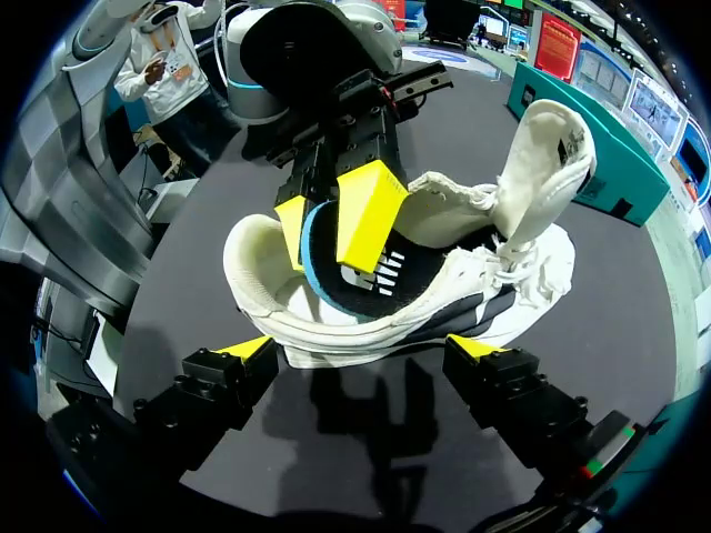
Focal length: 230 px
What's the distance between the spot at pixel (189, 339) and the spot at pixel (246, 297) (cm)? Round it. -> 17 cm
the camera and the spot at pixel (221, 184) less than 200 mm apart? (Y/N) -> N
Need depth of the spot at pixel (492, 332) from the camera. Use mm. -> 155 mm
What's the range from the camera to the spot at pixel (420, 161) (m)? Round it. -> 0.30 m
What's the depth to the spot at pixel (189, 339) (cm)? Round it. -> 19 cm
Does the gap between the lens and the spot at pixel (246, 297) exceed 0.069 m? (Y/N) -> Y
